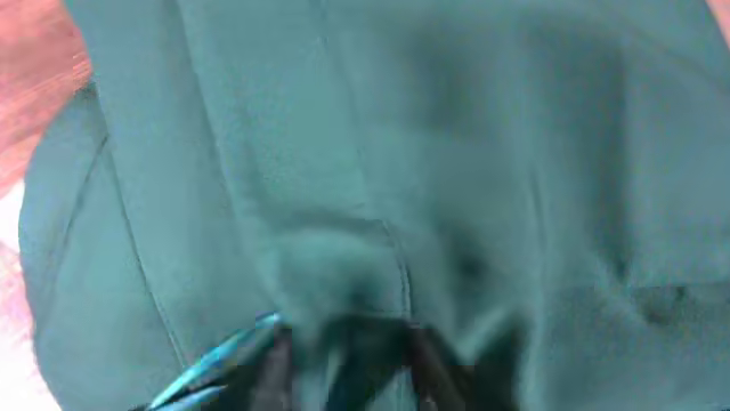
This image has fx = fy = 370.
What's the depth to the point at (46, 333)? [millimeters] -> 171 mm
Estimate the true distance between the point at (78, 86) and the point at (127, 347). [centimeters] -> 14.8 cm
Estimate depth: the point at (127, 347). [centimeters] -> 17.0 cm
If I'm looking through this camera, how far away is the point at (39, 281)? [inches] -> 6.9 in
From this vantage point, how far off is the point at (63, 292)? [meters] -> 0.175 m
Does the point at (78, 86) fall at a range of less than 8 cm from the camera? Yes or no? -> no
